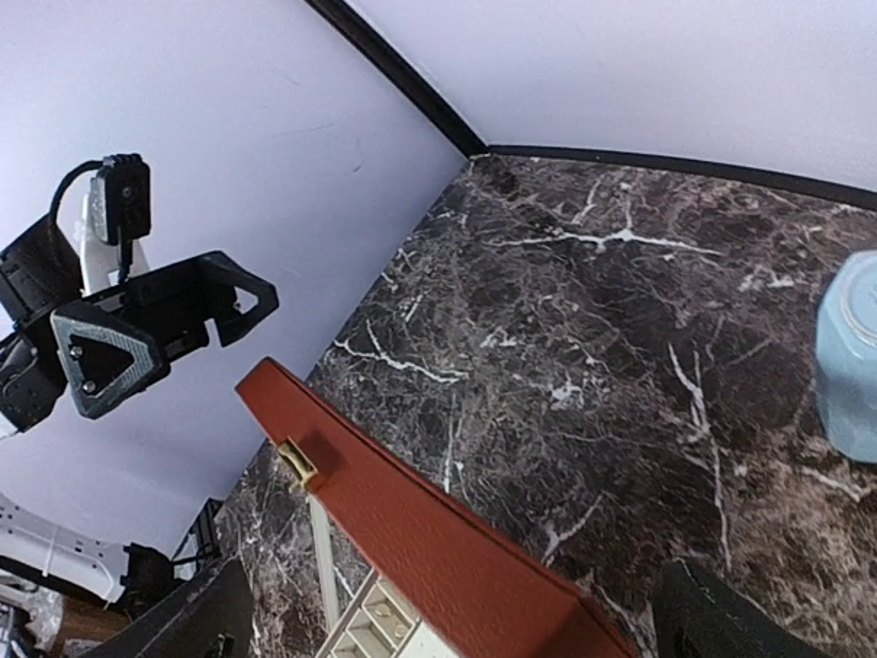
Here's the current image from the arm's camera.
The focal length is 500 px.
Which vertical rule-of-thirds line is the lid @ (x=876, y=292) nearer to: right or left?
right

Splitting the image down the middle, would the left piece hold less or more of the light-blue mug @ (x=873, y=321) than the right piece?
less

